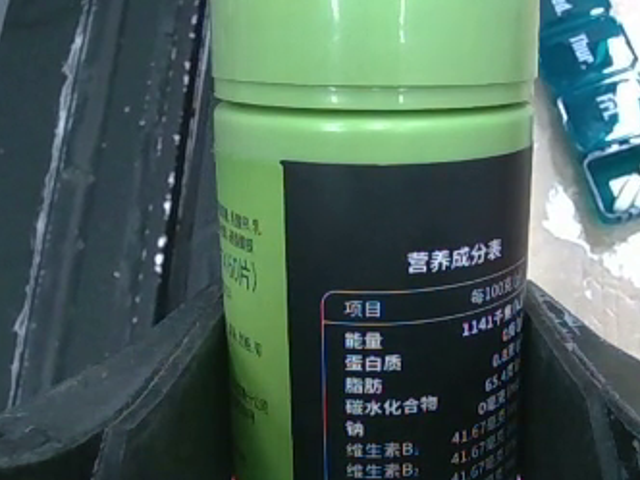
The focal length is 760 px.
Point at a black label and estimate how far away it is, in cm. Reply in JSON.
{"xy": [405, 255], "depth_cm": 10.0}
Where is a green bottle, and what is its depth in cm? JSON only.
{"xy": [376, 81], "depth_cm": 9.5}
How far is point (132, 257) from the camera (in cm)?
35.1
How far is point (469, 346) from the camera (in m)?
0.11
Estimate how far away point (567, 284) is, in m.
0.32
